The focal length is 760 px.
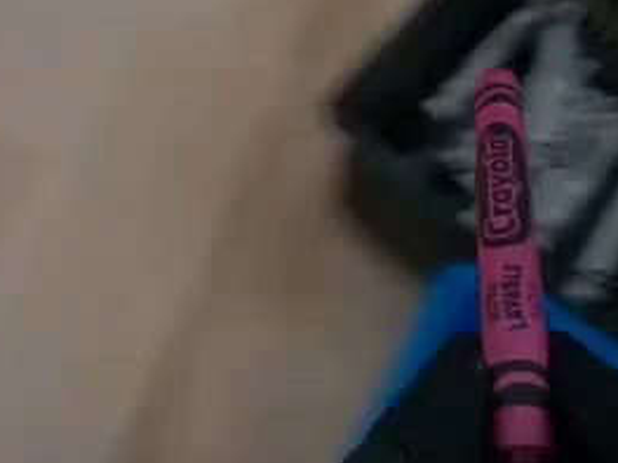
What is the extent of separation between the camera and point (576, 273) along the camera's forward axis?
232 millimetres

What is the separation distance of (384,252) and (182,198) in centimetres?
5.9

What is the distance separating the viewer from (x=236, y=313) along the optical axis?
209 millimetres

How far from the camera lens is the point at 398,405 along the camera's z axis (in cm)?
7.8

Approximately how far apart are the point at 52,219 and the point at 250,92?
0.224 feet

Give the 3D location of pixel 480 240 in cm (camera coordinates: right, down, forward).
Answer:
(2.4, 0.1, 10.3)

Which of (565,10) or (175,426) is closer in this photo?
(175,426)

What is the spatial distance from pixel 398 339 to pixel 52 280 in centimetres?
9.1

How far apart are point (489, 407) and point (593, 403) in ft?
0.042

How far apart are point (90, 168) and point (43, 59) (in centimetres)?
3.6

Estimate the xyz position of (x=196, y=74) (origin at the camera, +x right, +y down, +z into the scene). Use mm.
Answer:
(-32, -47, 237)

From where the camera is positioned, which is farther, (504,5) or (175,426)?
(504,5)

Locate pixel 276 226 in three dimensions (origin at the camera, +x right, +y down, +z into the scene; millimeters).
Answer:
(-8, -1, 223)

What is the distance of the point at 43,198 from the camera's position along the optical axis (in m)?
0.211

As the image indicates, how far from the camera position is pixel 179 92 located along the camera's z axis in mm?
233

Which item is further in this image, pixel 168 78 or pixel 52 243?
pixel 168 78

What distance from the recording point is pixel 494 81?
0.424ft

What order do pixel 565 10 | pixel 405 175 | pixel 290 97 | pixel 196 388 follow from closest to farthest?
pixel 405 175 → pixel 196 388 → pixel 290 97 → pixel 565 10

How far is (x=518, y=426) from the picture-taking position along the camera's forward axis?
8.2 cm

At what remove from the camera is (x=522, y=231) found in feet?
0.332

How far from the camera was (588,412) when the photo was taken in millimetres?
74

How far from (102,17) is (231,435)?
0.420 ft

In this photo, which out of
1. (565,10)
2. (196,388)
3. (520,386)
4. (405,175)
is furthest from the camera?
(565,10)
